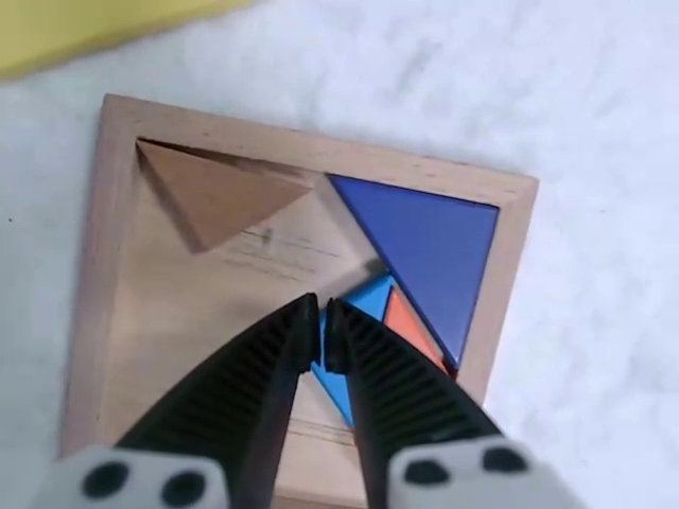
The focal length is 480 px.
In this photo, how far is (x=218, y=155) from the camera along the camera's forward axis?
0.440 ft

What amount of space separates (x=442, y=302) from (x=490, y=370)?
0.024 metres

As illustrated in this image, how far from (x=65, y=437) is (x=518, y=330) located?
140mm

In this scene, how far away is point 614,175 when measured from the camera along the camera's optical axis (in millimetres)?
141

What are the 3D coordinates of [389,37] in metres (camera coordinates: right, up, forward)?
(0.011, 0.062, 0.137)

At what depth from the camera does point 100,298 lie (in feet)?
0.447

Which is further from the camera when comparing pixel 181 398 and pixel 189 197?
pixel 189 197

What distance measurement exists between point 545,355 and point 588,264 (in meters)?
0.030

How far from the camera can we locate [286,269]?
5.55 inches

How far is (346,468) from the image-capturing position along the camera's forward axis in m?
0.145

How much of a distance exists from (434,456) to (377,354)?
0.107 feet

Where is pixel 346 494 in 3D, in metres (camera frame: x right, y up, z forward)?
(-0.001, -0.073, 0.146)

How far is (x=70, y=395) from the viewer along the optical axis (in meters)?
0.143

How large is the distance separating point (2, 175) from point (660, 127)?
193 mm

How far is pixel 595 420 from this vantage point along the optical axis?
0.484 feet

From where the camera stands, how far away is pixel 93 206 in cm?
13.6

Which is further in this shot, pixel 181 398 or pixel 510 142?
pixel 510 142

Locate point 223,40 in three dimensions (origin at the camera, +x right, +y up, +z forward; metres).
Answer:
(-0.036, 0.061, 0.137)

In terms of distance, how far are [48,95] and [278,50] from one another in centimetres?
6.7

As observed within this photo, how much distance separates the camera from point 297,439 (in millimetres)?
145

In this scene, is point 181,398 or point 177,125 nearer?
point 181,398
